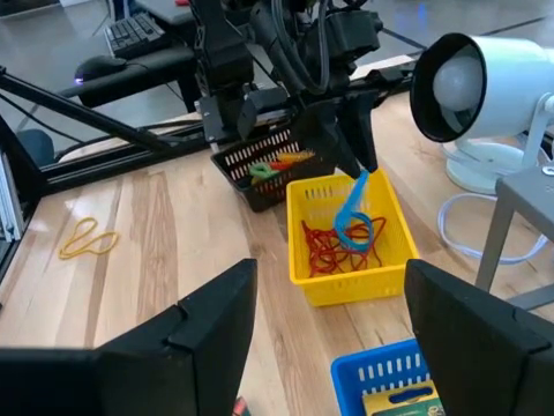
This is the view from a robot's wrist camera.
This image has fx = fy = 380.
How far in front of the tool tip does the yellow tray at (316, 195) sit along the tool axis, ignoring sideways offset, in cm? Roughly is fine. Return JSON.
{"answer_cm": 33}
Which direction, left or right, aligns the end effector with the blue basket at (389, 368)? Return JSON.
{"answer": "right"}
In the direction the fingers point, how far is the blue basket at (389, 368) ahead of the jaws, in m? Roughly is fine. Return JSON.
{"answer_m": 0.12}
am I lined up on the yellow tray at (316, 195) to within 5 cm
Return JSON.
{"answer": false}
